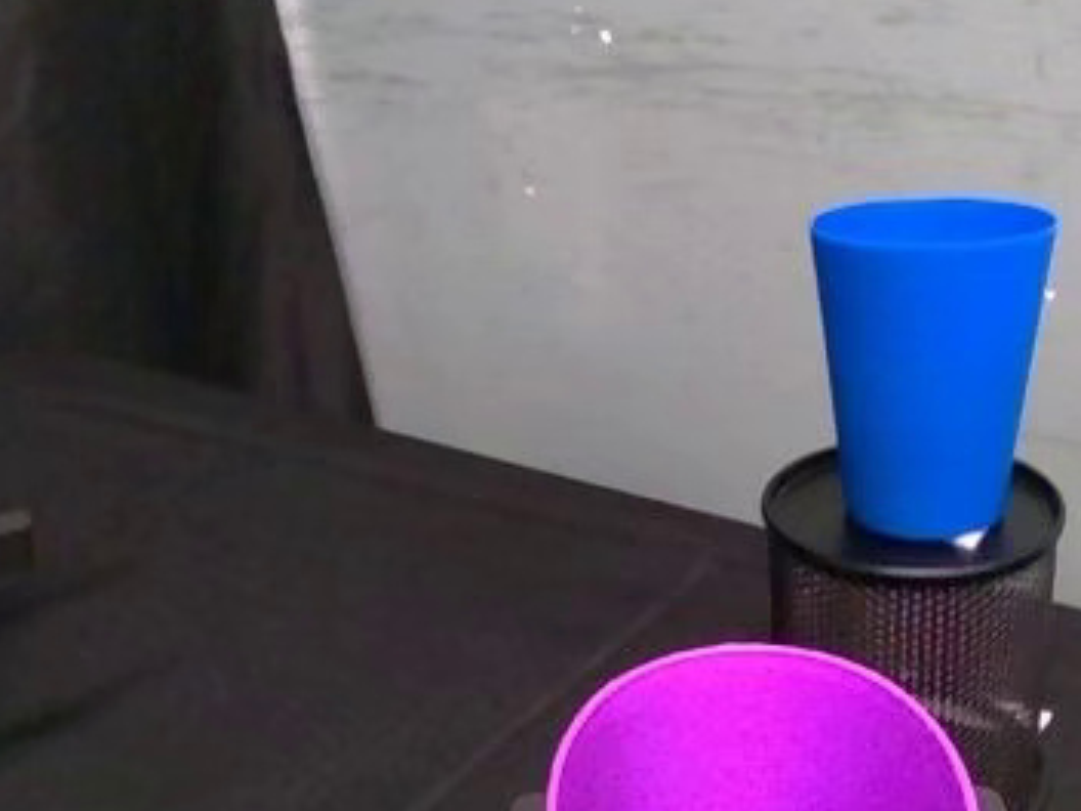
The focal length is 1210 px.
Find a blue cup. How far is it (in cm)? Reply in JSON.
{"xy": [932, 281], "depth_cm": 28.8}
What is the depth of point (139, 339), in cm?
93.4
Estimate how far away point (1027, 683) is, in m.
0.337
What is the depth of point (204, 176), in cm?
95.1
